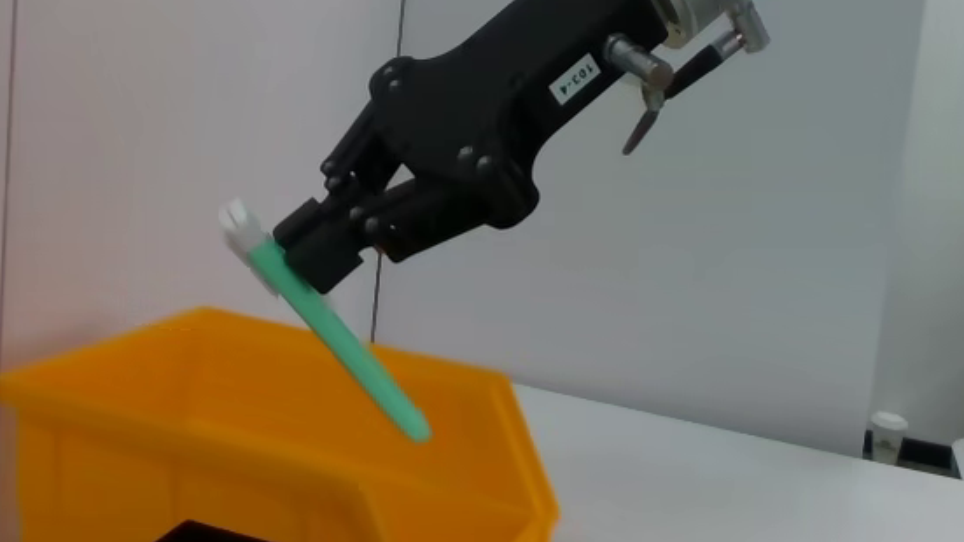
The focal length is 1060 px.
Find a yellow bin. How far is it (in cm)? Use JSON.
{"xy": [244, 394], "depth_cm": 56.4}
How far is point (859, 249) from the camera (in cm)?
78.7
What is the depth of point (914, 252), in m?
2.507
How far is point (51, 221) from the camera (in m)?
0.532
